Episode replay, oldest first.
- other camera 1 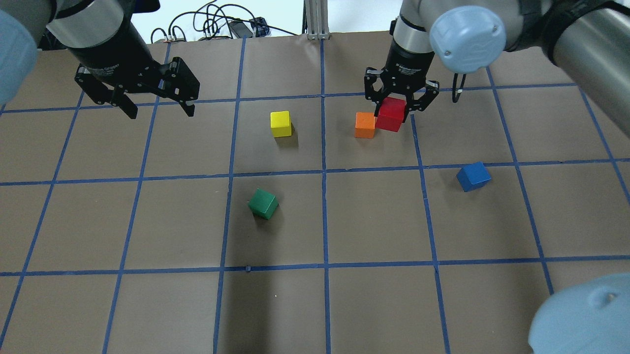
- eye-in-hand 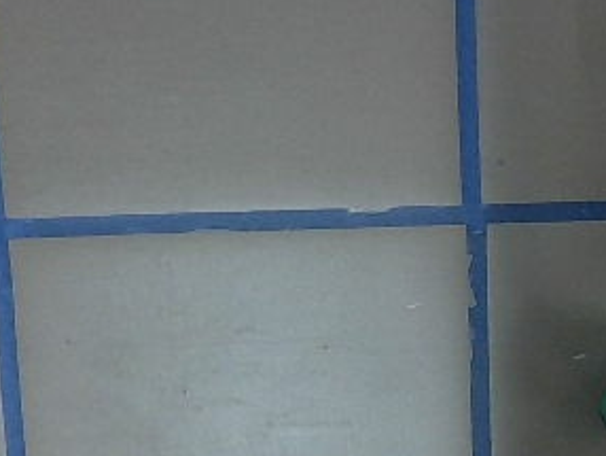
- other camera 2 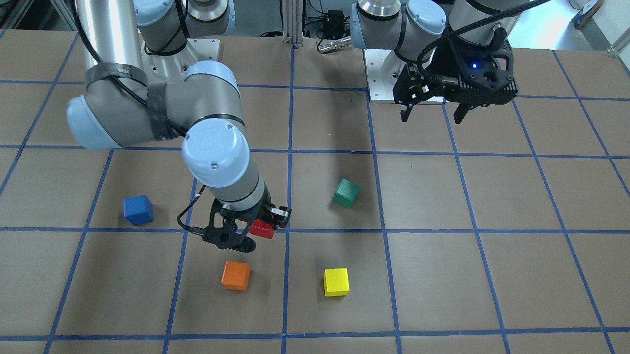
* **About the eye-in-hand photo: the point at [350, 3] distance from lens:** 19.3 in.
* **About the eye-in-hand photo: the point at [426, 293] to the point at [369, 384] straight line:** 2.2 in.
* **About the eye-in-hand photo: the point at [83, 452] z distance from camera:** 20.5 in.
